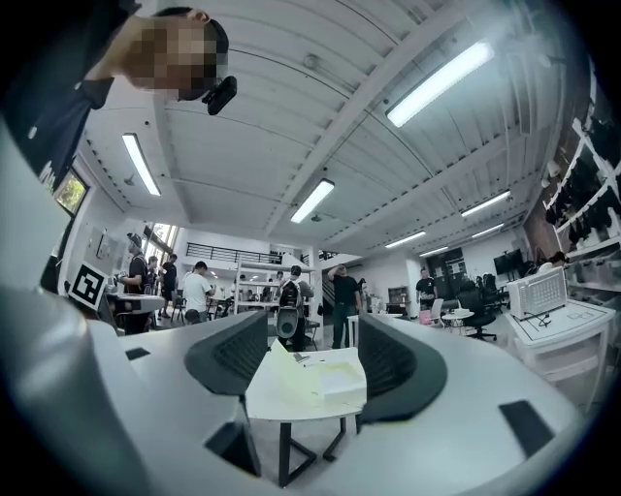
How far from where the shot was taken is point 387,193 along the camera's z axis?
2.497 m

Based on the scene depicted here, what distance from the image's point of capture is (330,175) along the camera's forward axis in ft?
6.984

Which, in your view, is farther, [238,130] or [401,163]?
[401,163]

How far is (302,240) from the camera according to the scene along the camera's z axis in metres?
4.314

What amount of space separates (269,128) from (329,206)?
73.17 inches

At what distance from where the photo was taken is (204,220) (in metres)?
3.225

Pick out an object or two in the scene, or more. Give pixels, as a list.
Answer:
- box (312,375)

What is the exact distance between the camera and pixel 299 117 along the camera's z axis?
1284 millimetres

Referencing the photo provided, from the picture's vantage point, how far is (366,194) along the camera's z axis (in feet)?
8.341

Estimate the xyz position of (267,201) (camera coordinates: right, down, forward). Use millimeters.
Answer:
(-834, -831, 2706)

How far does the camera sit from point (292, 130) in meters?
1.425

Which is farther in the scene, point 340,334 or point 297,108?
point 340,334

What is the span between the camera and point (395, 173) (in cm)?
202.2

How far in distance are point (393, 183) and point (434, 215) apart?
206.2cm

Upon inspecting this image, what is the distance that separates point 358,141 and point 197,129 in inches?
77.23

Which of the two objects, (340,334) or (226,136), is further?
(340,334)

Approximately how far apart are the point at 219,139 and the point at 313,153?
3.912 feet

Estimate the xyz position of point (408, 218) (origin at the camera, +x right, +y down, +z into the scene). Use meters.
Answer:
(2.530, -0.663, 3.353)
